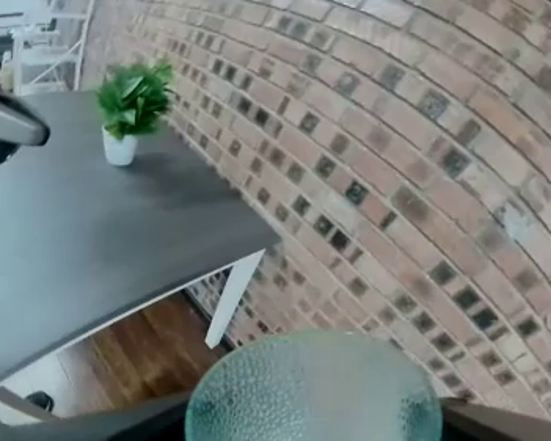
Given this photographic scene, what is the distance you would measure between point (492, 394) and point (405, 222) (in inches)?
20.06

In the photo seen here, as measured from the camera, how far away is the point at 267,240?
64.7cm

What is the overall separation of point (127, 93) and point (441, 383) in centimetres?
106.6

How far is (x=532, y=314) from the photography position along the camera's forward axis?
0.936ft

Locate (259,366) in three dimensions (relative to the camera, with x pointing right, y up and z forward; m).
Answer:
(-0.008, -0.062, 0.089)

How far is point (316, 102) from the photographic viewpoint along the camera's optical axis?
54.4 centimetres

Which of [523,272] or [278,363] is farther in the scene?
[523,272]

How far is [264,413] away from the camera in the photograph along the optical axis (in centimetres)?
8.3

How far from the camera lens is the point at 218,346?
1.081 metres

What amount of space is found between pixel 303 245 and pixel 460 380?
559 mm

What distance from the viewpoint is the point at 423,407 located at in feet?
0.192

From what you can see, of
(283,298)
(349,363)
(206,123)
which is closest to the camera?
(349,363)

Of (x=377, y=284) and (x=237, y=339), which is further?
(x=237, y=339)

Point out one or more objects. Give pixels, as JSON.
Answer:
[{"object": "cup", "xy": [316, 432]}]

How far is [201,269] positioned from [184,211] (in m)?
0.187

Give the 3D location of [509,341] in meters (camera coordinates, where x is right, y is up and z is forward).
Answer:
(0.505, -0.236, 0.317)

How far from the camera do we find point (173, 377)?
887 mm

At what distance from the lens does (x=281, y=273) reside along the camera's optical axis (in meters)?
0.716
